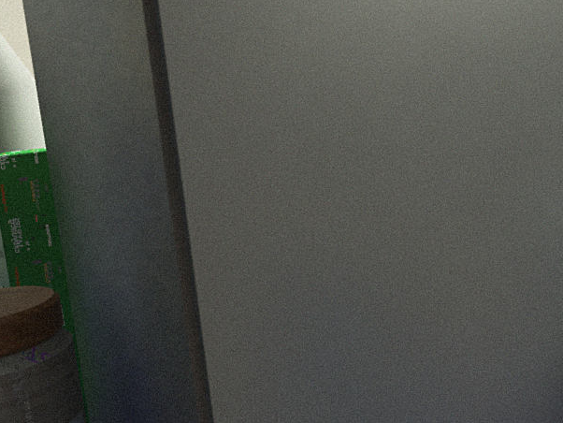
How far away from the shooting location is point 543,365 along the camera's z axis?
274 millimetres

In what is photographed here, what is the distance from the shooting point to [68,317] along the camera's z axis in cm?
46.8

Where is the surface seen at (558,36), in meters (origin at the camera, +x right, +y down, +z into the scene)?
(0.105, -0.067, 0.262)

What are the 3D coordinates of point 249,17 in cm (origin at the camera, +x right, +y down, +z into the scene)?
(-0.9, -5.7, 20.7)

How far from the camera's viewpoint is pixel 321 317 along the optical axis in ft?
0.746

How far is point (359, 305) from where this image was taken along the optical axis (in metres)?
0.233

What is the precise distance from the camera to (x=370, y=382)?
23.8 centimetres

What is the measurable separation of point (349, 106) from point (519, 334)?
0.115 m

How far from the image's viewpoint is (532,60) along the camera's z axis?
0.843 feet

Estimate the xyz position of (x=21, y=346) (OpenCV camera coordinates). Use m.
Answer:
(-0.096, 0.050, 0.267)

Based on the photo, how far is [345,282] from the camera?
0.755 ft

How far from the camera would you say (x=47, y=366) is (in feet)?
0.893

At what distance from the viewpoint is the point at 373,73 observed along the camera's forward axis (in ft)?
0.747
